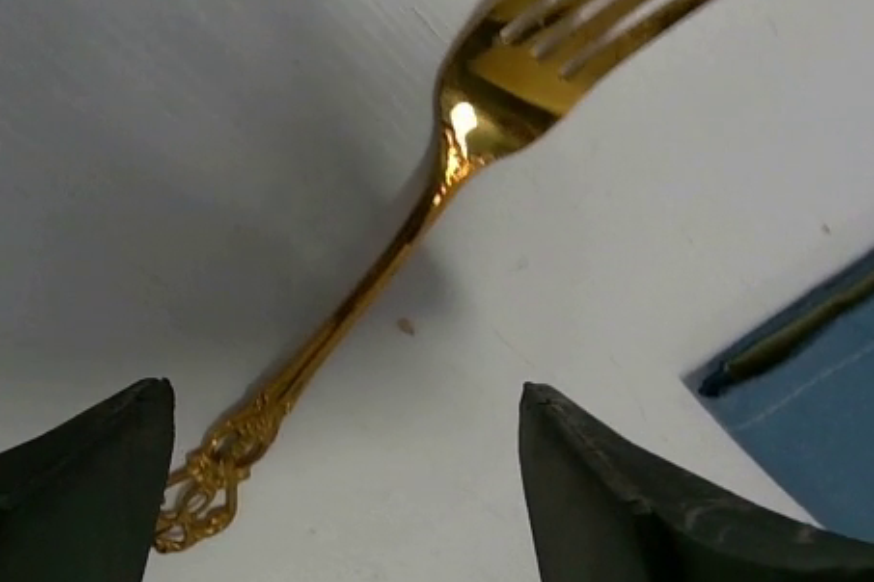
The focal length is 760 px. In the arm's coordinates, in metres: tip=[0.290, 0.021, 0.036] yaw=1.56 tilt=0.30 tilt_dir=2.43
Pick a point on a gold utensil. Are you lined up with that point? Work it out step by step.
Gold utensil: pixel (545, 45)
Spot straight below the gripper: (323, 317)
Offset right in the picture ≈ 0.042 m
Offset up in the picture ≈ 0.059 m
Picture right, in the arm's axes = (cos(yaw), sin(yaw)) = (cos(1.56), sin(1.56)) = (0.011, 1.000)
Picture up, in the arm's axes = (-sin(yaw), cos(yaw)) = (-1.000, 0.011)
Move = offset right * picture right + offset up * picture up = 0.042 * (0.011, 1.000) + 0.059 * (-1.000, 0.011) = (-0.059, 0.043) m
New position = tip + move = (0.290, 0.021) + (-0.059, 0.043) = (0.231, 0.064) m
Distance to move = sqrt((-0.059)^2 + 0.043^2) = 0.073 m
Lined up (within 0.02 m)? 0.073 >= 0.02, so no
